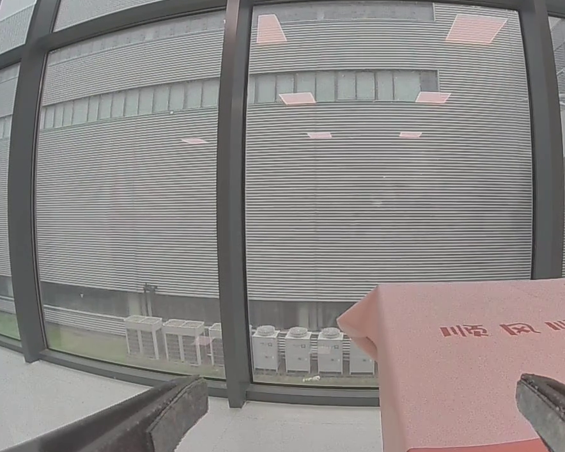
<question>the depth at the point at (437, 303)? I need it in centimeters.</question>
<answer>Maybe 56.4 cm.</answer>
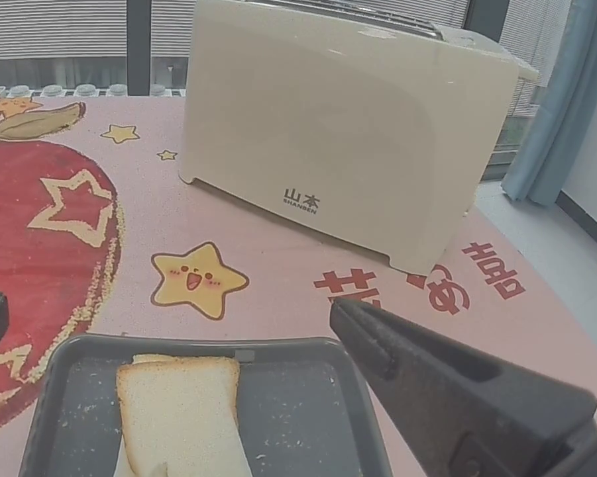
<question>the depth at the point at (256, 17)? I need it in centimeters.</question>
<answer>Maybe 19.3 cm.</answer>
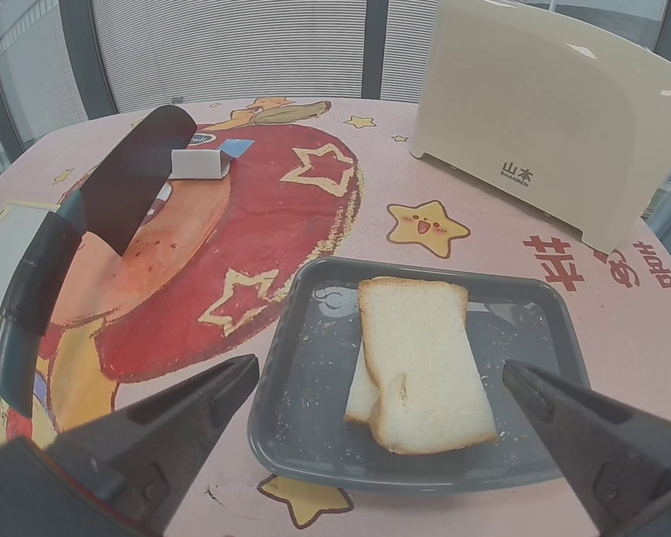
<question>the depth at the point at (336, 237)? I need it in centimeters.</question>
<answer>Maybe 18.3 cm.</answer>
